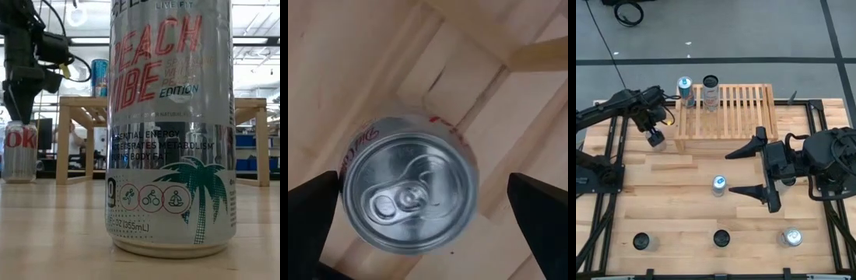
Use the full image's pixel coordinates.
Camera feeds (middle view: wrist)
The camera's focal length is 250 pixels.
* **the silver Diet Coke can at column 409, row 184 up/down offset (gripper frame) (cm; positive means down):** -0.9
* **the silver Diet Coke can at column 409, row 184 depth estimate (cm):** 9.3
